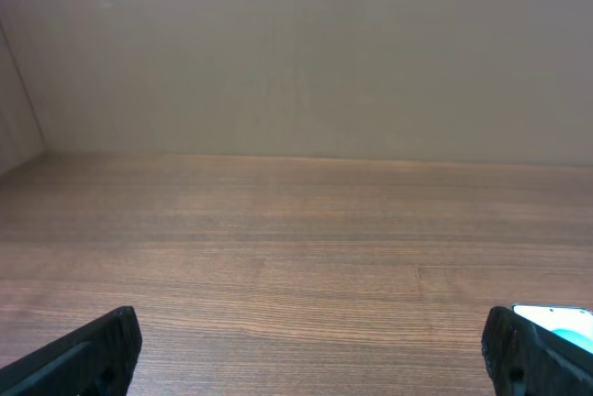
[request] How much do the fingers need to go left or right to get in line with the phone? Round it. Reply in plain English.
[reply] For the fingers to line up with the phone, the hand should shift 22 centimeters to the right.
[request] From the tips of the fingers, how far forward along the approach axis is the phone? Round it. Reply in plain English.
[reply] The approach depth from the fingertips to the phone is about 16 centimeters.
